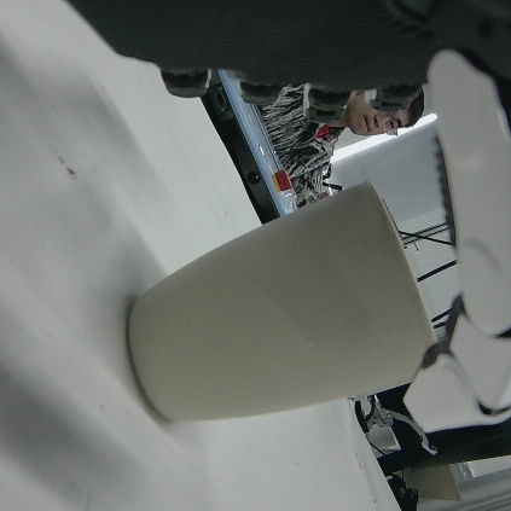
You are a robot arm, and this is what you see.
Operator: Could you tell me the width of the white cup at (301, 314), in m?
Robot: Looks like 0.060m.
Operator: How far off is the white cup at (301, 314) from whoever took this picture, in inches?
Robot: Roughly 6.7in from the viewpoint.
